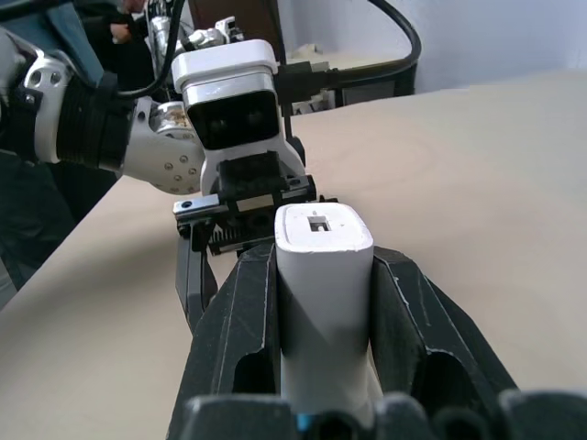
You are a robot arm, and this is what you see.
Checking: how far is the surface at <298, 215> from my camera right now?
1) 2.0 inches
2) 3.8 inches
2

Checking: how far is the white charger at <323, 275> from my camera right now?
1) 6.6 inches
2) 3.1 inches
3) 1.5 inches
2

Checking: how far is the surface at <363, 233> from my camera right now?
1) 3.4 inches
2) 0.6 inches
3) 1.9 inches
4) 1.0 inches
1

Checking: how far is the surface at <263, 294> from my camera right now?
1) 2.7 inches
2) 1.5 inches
1

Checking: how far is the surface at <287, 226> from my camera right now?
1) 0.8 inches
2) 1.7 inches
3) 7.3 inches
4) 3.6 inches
4

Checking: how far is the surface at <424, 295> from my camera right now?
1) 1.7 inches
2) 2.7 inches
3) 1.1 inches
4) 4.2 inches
2

